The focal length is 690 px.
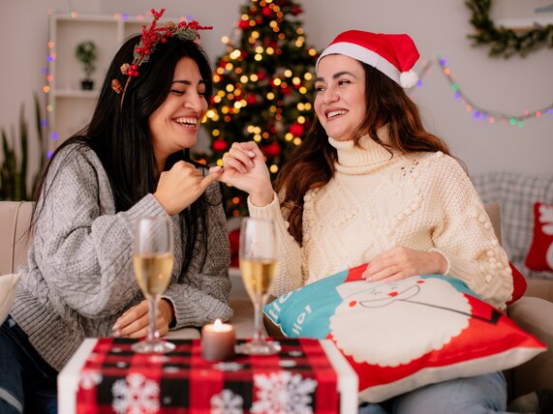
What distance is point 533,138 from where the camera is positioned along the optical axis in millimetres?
4742

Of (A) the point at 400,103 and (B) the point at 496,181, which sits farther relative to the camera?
(B) the point at 496,181

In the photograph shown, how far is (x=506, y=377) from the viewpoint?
1951 mm

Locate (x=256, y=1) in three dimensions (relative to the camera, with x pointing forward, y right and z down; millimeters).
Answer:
(4195, -124, -1250)

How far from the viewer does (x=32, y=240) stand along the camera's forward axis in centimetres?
190

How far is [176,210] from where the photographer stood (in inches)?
62.5

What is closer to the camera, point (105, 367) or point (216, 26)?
point (105, 367)

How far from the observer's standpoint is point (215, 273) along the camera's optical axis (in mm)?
1914

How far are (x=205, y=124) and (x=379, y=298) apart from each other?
2.87 m

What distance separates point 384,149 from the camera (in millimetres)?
2010

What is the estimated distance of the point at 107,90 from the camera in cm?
191

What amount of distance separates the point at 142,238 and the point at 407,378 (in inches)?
25.3

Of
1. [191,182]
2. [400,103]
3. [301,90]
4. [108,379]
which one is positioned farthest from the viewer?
[301,90]

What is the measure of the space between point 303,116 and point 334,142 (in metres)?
2.17

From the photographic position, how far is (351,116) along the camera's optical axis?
6.59ft

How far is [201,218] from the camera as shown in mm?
1922

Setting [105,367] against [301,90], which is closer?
[105,367]

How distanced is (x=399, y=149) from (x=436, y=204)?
0.23m

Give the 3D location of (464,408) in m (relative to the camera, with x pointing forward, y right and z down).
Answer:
(1.35, 0.37, 0.39)

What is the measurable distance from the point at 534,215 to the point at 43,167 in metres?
3.02

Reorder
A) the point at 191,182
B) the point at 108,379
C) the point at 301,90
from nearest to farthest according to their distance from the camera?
the point at 108,379
the point at 191,182
the point at 301,90

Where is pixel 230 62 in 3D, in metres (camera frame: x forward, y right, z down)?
(4.21, -0.28, -0.88)

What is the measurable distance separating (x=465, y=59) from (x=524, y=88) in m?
0.45
